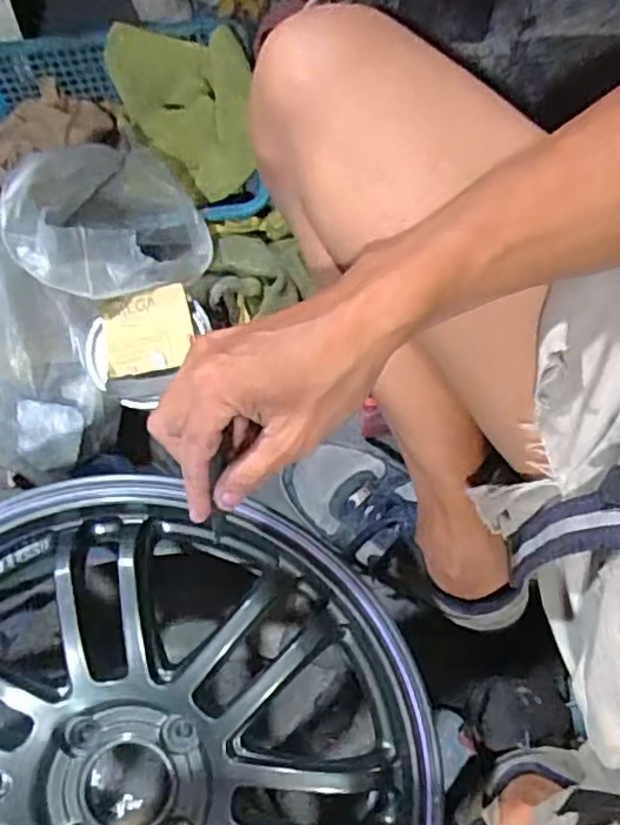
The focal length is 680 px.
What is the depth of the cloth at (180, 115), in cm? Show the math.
Endpoints: (216, 25), (216, 205)
True span ≈ 17.7 cm
Apparent span = 205 − 25 = 180 px
Depth = focal length × true span ÷ apparent span = 680 × 17.7 ÷ 180 = 66.9 cm
